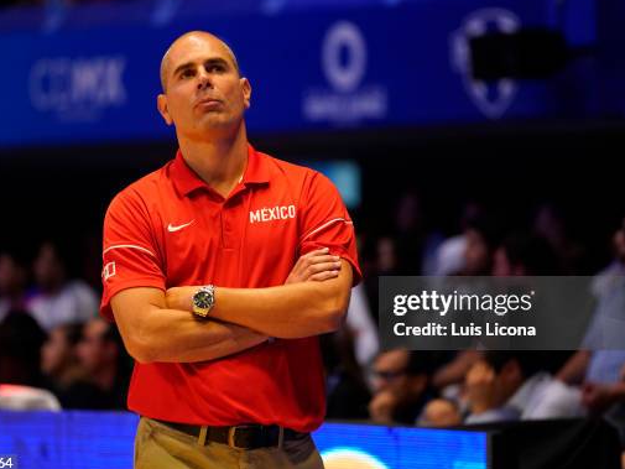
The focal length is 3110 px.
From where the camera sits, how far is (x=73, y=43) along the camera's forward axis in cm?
2761

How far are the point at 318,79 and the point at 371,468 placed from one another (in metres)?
13.8

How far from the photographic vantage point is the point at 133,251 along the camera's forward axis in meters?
8.71

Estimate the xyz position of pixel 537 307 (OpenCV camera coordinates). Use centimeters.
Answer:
(81, 26, 1111)

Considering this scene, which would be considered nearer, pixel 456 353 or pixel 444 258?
pixel 456 353

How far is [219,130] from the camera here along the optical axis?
29.2 ft

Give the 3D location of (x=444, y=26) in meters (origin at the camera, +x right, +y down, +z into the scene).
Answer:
(0.98, -1.54, 22.98)

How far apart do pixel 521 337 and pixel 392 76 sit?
41.5 ft

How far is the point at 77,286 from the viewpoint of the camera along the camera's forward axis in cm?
2394

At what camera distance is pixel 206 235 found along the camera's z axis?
8.75 m

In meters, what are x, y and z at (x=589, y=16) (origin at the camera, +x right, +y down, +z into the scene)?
(1.81, -1.42, 20.31)

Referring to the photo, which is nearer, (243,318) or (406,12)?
(243,318)

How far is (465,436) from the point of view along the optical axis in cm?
1048

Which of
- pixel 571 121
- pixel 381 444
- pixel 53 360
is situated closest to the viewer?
pixel 381 444

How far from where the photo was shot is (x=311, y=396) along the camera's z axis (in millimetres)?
8735

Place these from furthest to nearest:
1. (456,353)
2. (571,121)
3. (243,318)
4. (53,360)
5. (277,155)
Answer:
(277,155) > (571,121) > (53,360) > (456,353) > (243,318)

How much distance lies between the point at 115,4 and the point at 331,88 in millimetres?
3747

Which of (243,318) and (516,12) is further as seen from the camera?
(516,12)

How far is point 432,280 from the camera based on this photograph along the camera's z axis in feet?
37.1

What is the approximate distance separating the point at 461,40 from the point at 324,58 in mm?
2037

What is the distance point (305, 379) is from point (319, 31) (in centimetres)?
1595

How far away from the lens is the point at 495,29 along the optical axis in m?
22.2

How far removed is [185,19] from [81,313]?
347cm
